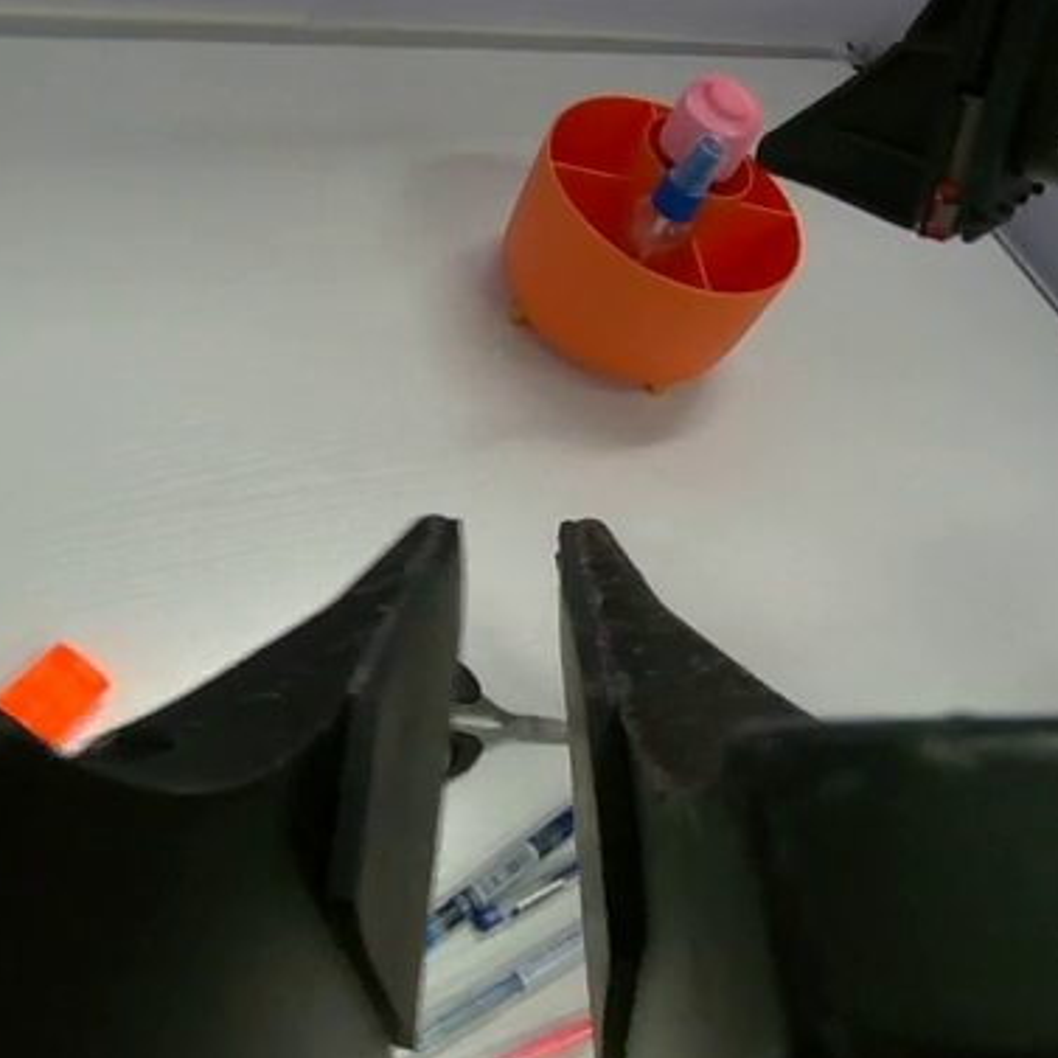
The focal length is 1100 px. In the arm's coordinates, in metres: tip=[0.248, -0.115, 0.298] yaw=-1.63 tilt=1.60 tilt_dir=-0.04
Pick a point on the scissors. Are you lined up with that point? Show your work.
Scissors: at (486, 725)
Where the gripper would land, going straight down: (208, 1009)
Error right in the picture ≈ 0.091 m
Error up in the picture ≈ 0.115 m
Picture right, in the arm's axes = (cos(yaw), sin(yaw)) = (cos(-1.63), sin(-1.63)) = (-0.059, -0.998)
Picture up, in the arm's axes = (-sin(yaw), cos(yaw)) = (0.998, -0.059)
Move = error right · picture right + error up · picture up = 0.091 · (-0.059, -0.998) + 0.115 · (0.998, -0.059) = (0.109, -0.098) m
Target = tip + move = (0.248, -0.115) + (0.109, -0.098) = (0.357, -0.213) m
Length of the move = √(0.109² + (-0.098)²) = 0.147 m
Lined up (within 0.02 m)? 0.147 ≥ 0.02, so no
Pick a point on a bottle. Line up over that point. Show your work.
Bottle: at (666, 211)
Where the gripper would land, going straight down: (208, 1009)
Error right in the picture ≈ 0.130 m
Error up in the picture ≈ 0.322 m
Picture right, in the arm's axes = (cos(yaw), sin(yaw)) = (cos(-1.63), sin(-1.63)) = (-0.059, -0.998)
Picture up, in the arm's axes = (-sin(yaw), cos(yaw)) = (0.998, -0.059)
Move = error right · picture right + error up · picture up = 0.130 · (-0.059, -0.998) + 0.322 · (0.998, -0.059) = (0.314, -0.149) m
Target = tip + move = (0.248, -0.115) + (0.314, -0.149) = (0.562, -0.264) m
Length of the move = √(0.314² + (-0.149)²) = 0.348 m
Lined up before the move (within 0.02 m)? 0.348 ≥ 0.02, so no
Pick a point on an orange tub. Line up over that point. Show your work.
Orange tub: at (655, 324)
Where the gripper would land, going straight down: (208, 1009)
Error right in the picture ≈ 0.151 m
Error up in the picture ≈ 0.309 m
Picture right, in the arm's axes = (cos(yaw), sin(yaw)) = (cos(-1.63), sin(-1.63)) = (-0.059, -0.998)
Picture up, in the arm's axes = (-sin(yaw), cos(yaw)) = (0.998, -0.059)
Move = error right · picture right + error up · picture up = 0.151 · (-0.059, -0.998) + 0.309 · (0.998, -0.059) = (0.299, -0.169) m
Target = tip + move = (0.248, -0.115) + (0.299, -0.169) = (0.547, -0.284) m
Length of the move = √(0.299² + (-0.169)²) = 0.343 m
Lined up before the move (within 0.02 m)? 0.343 ≥ 0.02, so no
